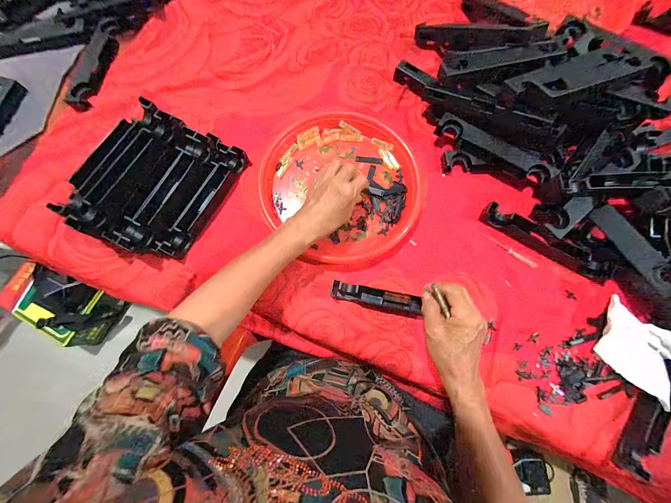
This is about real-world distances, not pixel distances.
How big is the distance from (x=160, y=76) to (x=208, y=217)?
0.299 m

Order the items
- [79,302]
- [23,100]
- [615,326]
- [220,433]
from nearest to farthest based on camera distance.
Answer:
[220,433] < [615,326] < [23,100] < [79,302]

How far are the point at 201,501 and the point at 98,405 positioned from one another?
0.334 feet

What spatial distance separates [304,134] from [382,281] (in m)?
0.278

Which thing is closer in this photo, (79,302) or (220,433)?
(220,433)

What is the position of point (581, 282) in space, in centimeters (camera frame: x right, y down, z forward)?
(38.4, 4.9, 44.9)

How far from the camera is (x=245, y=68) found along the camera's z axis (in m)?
0.544

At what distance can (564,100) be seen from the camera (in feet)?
1.349

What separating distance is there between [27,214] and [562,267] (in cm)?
85.2

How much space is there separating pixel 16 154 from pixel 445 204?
749 millimetres

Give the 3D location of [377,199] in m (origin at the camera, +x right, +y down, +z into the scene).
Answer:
(0.068, -0.085, 0.471)

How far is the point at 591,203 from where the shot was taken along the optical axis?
0.415 meters

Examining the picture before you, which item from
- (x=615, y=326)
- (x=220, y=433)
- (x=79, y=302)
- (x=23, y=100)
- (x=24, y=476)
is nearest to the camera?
(x=24, y=476)

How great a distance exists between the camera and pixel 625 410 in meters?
0.395

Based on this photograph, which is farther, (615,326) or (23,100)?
(23,100)

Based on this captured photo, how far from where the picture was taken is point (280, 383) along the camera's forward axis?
415mm

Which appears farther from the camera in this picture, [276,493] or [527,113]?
[527,113]

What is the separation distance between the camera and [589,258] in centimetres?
43.5

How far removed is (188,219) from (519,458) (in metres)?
0.842

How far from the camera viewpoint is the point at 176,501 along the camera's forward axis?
179mm

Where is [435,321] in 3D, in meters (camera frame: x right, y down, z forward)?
(0.118, 0.083, 0.339)

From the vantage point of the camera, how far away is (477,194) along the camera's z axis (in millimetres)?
484

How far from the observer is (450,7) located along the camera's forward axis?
0.580m
